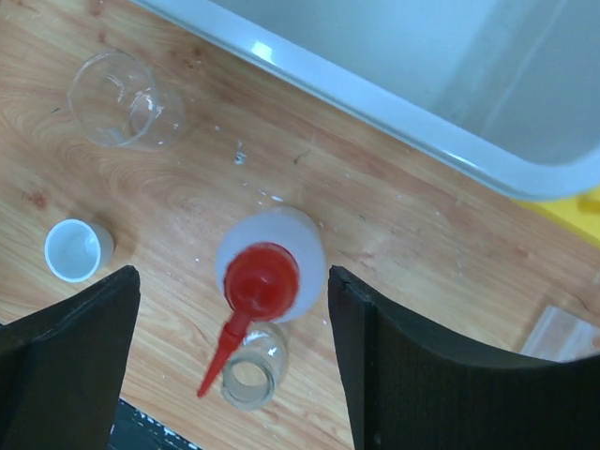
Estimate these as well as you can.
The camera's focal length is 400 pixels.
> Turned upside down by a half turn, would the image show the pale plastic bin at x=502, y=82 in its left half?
Yes
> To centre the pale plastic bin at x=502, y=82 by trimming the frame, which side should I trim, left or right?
Left
